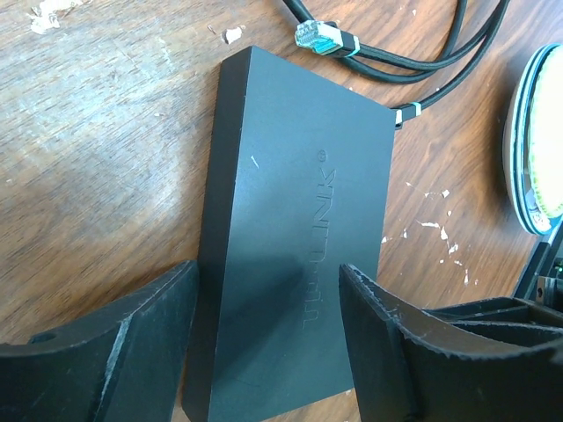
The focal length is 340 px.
Seen from the camera, which is farther off, the point at (456, 321) or the point at (377, 405)?
The point at (456, 321)

depth from camera for the point at (105, 97)
Approx. 12.5 cm

Depth to the point at (160, 129), please.
Approx. 13.9 cm

The point at (320, 331) — depth?
Approx. 16.8 cm

Depth reading at the point at (271, 376)?
Approx. 15.2 cm

From the camera, how far is the point at (442, 62)?
Approx. 24.2 cm

